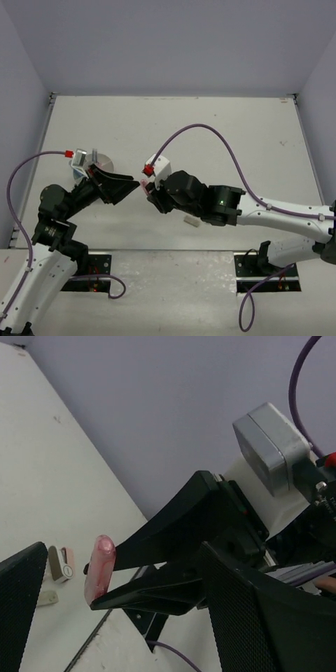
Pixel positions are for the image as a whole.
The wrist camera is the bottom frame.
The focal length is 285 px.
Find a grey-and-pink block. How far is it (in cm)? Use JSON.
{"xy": [63, 563], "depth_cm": 47.3}
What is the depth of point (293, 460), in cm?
14.5
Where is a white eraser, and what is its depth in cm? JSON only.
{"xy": [46, 596], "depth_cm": 43.3}
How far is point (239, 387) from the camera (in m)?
0.727
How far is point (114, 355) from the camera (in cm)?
80.8
